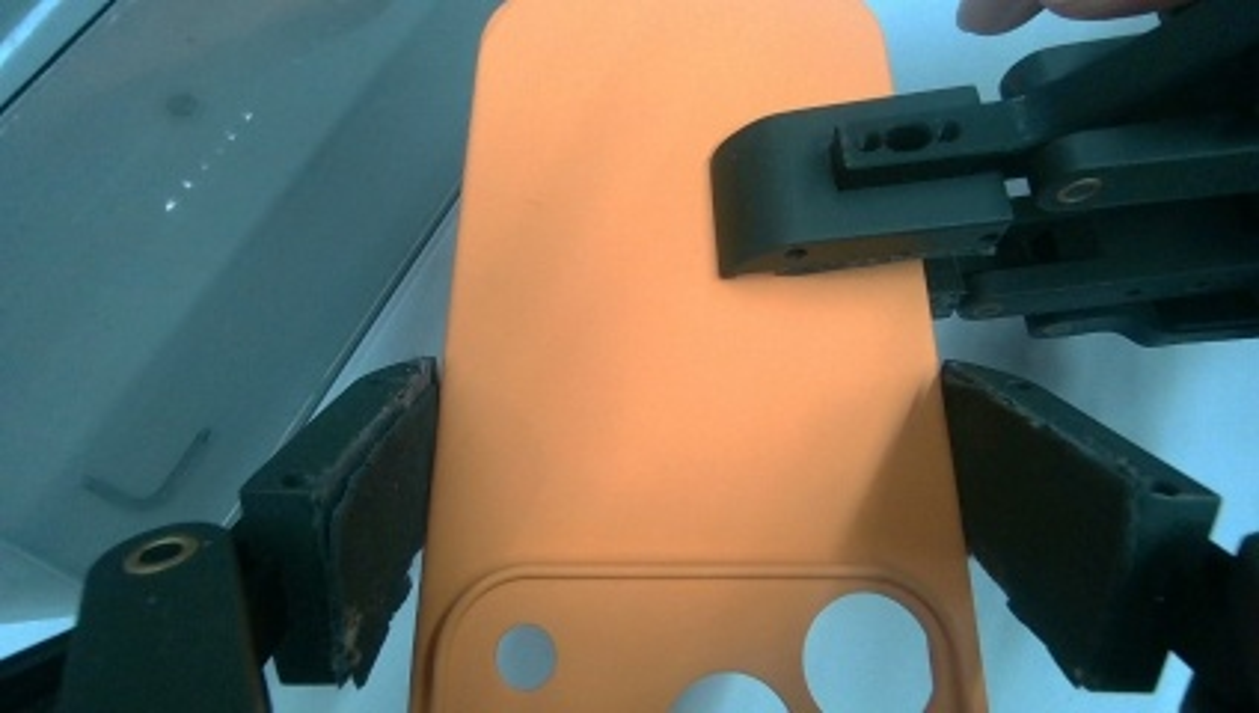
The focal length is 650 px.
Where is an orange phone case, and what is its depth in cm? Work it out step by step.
Location: (693, 482)
Edges: (446, 356), (936, 356)
Apparent size = 936 − 446 = 490 px
Actual size ≈ 6.6 cm
Depth = focal length × actual size ÷ apparent size = 650 × 6.6 ÷ 490 = 8.8 cm
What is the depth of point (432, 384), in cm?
8.5
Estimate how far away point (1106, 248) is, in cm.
9.9
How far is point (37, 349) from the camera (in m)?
0.16
